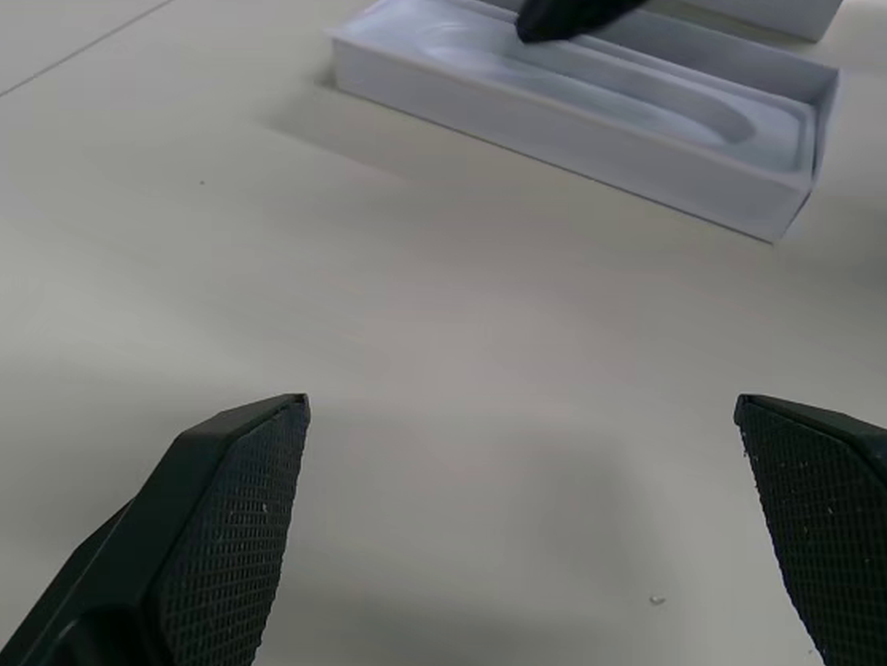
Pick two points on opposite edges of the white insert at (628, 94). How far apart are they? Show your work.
True span ≈ 18.4 cm
Edge pixels: (375, 4), (820, 162)
Span in pixels = √((820 − 375)² + (162 − 4)²) = 472 px
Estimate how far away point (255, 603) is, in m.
0.08
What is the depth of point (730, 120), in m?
0.24
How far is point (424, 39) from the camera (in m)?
0.25
